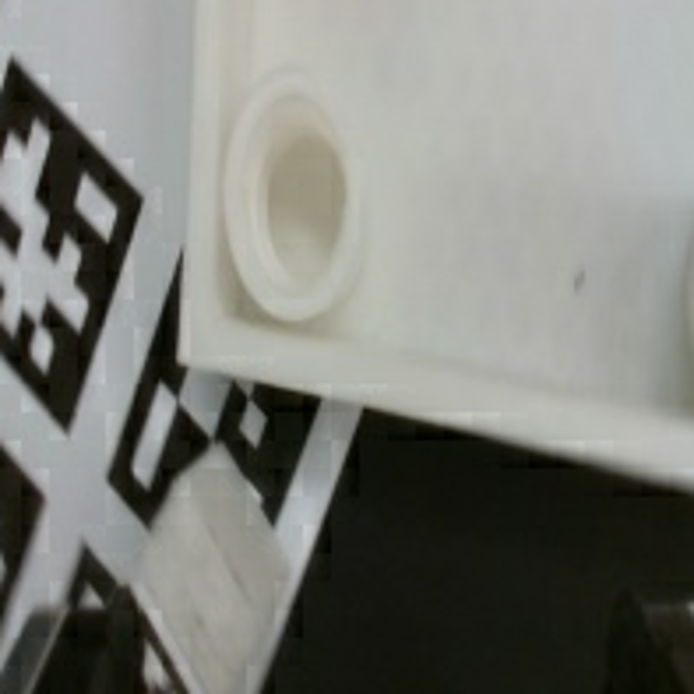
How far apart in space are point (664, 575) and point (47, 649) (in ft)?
0.493

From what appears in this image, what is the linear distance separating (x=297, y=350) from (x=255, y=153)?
0.101ft

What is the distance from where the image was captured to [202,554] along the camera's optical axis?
0.135 metres

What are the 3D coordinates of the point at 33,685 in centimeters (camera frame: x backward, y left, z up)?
(-6.8, 3.9, -2.4)

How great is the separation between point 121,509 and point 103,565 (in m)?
0.012

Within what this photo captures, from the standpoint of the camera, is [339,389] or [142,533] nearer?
[339,389]

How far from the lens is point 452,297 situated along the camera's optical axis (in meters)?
0.156

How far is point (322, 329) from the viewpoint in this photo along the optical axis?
159 millimetres

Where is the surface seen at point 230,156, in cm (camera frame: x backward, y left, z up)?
(-13.1, 2.8, 2.5)

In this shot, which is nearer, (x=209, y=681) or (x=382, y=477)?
(x=209, y=681)

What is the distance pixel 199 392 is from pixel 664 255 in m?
0.131

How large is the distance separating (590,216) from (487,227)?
27 mm

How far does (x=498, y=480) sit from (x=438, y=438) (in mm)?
18

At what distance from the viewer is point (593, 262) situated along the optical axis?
151mm

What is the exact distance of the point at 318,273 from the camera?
159 millimetres

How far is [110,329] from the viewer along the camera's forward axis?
0.167 metres

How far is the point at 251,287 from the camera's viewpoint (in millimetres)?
132

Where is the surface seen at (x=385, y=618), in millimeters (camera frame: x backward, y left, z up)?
(-162, -11, -44)

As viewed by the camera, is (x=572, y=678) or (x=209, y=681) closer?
(x=209, y=681)

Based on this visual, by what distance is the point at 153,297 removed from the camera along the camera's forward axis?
6.49 inches

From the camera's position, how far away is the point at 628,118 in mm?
149
